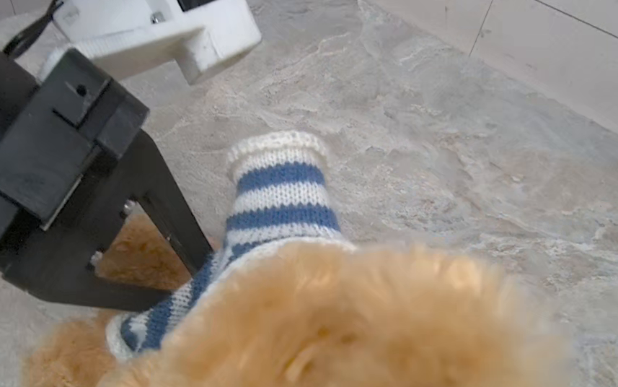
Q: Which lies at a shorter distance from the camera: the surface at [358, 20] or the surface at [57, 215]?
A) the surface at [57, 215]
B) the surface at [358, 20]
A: A
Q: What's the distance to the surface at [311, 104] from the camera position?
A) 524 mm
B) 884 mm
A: A
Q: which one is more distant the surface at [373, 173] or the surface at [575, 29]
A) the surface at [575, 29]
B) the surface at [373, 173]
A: A
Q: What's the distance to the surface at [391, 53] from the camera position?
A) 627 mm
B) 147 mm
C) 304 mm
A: A
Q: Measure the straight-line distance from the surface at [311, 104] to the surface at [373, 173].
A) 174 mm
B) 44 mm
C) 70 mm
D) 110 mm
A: D
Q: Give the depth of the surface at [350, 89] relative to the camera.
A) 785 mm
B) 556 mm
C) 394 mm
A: B
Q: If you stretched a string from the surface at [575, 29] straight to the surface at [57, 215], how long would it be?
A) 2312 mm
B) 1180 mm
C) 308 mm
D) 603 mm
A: D
